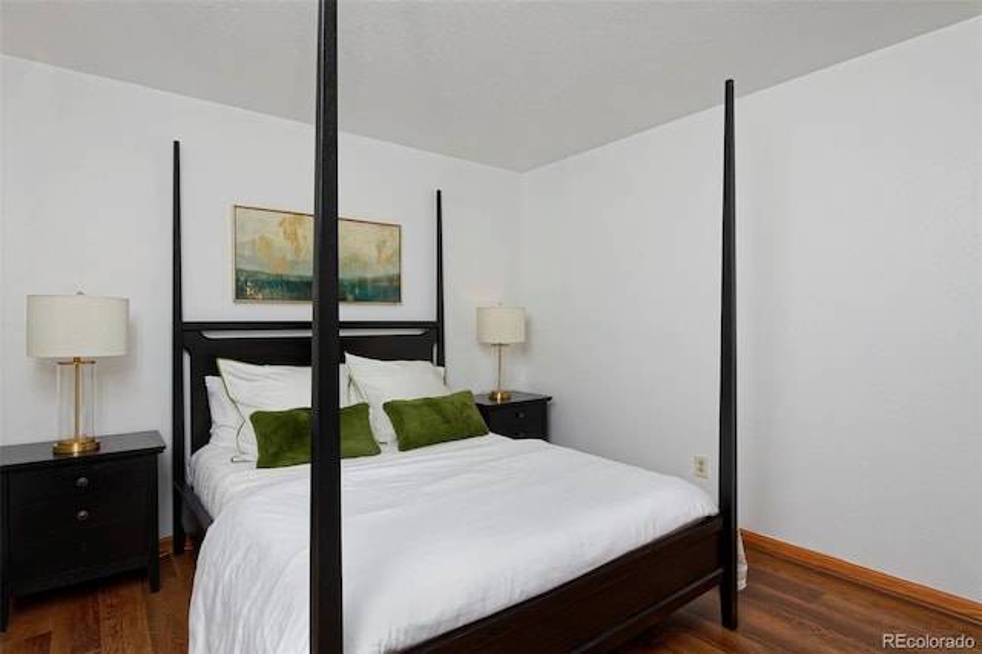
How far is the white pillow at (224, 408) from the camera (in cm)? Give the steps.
Opposite edges: (219, 376), (224, 447)
Real size ≈ 36.6 cm
Size in the image = √((224 - 219)² + (447 - 376)²) = 71 px
Focal length ≈ 530 px
Distance = focal length · real size / size in the image = 530 · 36.6 / 71 = 273.2 cm
